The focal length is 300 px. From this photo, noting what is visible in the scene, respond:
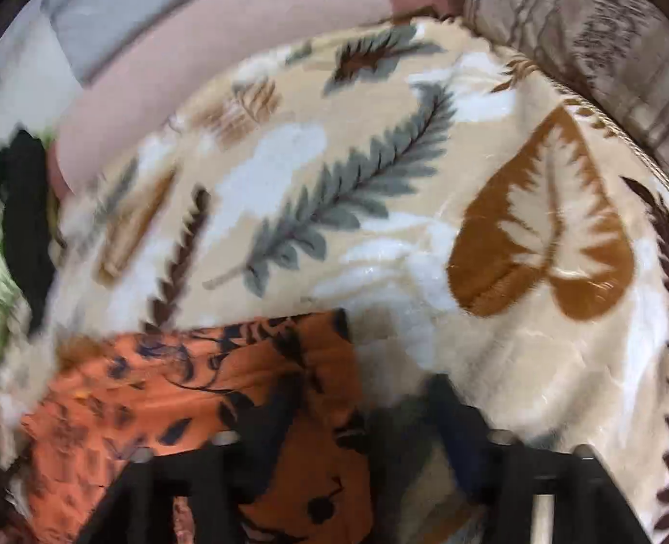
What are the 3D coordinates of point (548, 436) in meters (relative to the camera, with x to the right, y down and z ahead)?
(0.077, 0.058, 0.075)

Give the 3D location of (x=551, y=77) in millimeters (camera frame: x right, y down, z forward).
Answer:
(176, -173, 162)

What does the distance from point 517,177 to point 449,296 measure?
0.278 feet

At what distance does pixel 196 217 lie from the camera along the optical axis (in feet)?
0.78

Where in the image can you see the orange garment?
(268, 386)

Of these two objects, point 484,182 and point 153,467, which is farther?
point 484,182

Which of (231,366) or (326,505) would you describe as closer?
(326,505)

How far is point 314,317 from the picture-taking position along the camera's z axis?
14.0 centimetres

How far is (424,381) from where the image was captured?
0.377 feet

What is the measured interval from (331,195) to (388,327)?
0.10 meters

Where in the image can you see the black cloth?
[25, 212]

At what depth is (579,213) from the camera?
10.1cm

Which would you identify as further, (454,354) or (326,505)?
(454,354)

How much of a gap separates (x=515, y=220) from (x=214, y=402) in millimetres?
172

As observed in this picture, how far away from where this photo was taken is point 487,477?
2.16 inches

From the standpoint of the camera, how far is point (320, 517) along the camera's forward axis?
0.271 ft

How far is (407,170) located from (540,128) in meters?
0.10

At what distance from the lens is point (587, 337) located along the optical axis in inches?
3.12

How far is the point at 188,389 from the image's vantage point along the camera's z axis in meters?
0.14
